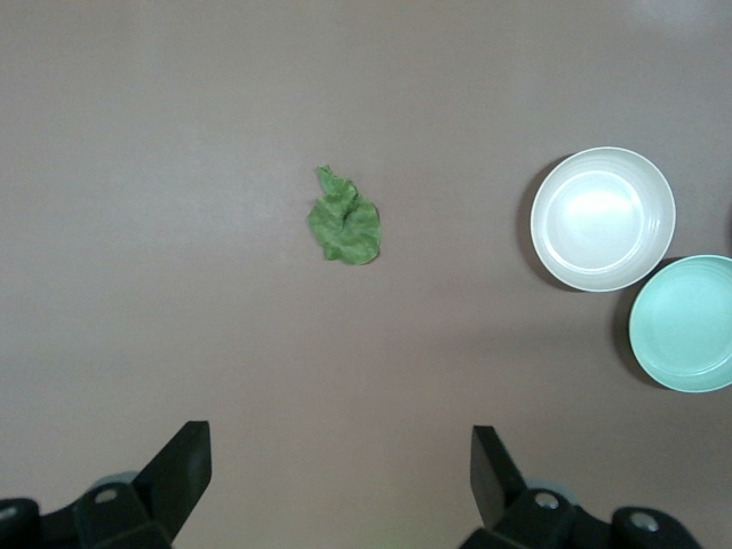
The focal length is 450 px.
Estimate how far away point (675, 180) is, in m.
0.619
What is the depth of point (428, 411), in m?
0.668
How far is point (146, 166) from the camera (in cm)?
63.3
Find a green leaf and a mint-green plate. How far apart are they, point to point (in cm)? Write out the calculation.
Green leaf: at (344, 222), depth ≈ 62.8 cm
Mint-green plate: at (679, 328), depth ≈ 63.9 cm
Difference across the image ≈ 51.0 cm
Depth difference = 63.9 - 62.8 = 1.1 cm
Total distance = √(difference across the image² + depth difference²) = √(51.0² + 1.1²) = 51.0 cm
